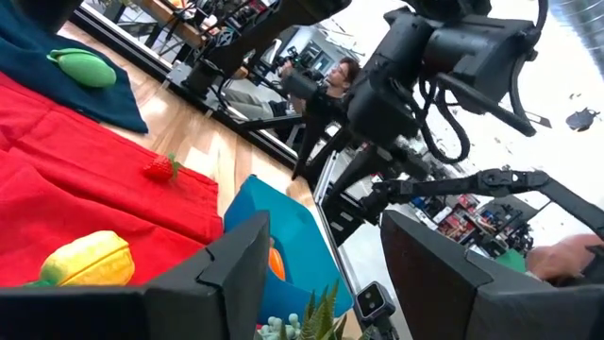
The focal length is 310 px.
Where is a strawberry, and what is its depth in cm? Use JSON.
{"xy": [160, 171], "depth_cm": 38.8}
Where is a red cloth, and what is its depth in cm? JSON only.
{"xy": [76, 189], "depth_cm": 28.6}
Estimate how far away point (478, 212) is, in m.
3.704
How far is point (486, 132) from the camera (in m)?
3.808
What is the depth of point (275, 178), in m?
0.698
